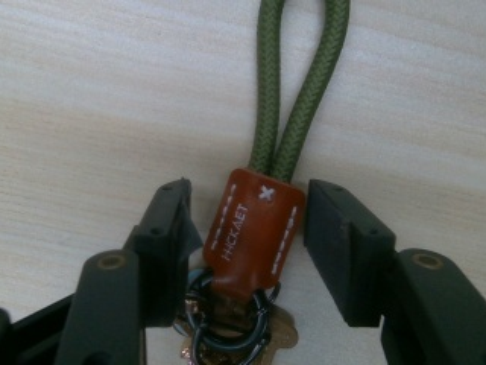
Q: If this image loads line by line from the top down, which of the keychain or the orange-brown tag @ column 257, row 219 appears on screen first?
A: the orange-brown tag
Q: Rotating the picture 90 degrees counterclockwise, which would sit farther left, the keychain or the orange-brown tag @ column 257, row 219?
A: the orange-brown tag
